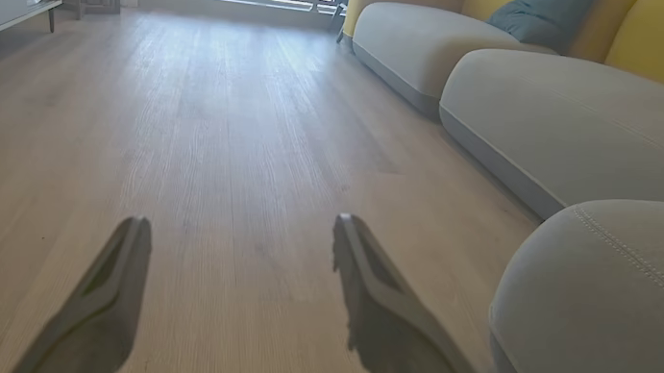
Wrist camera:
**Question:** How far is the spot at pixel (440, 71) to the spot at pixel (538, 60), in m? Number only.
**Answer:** 0.36

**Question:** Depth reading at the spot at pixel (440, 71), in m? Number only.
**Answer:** 1.85

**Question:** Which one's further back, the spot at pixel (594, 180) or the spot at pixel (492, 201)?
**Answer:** spot at pixel (492, 201)

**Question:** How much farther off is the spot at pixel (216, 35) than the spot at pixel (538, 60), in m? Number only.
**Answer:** 1.08

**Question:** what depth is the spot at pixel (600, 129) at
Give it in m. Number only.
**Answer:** 1.15

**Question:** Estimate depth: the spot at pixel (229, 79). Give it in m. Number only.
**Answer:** 1.98

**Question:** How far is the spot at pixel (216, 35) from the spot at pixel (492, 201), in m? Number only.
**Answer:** 1.93

